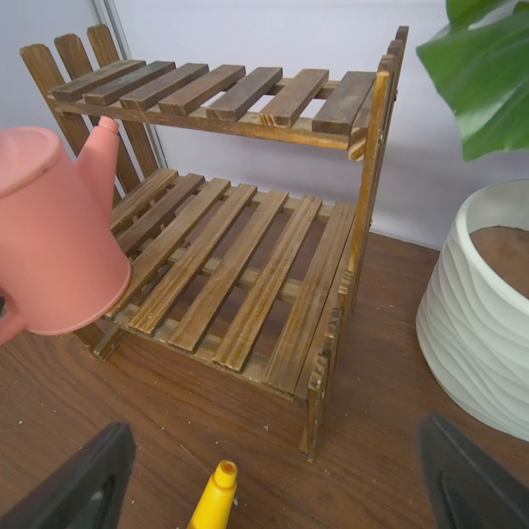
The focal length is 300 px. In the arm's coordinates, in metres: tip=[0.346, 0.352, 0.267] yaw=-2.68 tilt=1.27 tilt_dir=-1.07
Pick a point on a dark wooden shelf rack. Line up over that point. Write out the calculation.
Dark wooden shelf rack: at (241, 274)
Where the gripper would land: below the picture
Gap right in the picture ~ -0.033 m
Gap up in the picture ~ 0.159 m
Picture right, in the arm's axes = (cos(yaw), sin(yaw)) = (cos(-2.68), sin(-2.68)) = (-0.895, -0.445)
Picture up, in the arm's axes = (-sin(yaw), cos(yaw)) = (0.445, -0.895)
Move = gap right * picture right + gap up * picture up = -0.033 * (-0.895, -0.445) + 0.159 * (0.445, -0.895) = (0.100, -0.128) m
New position = tip + move = (0.346, 0.352) + (0.100, -0.128) = (0.446, 0.224) m
Length of the move = sqrt(0.100**2 + (-0.128)**2) = 0.162 m
Already lined up (within 0.02 m)? 0.162 >= 0.02, so no
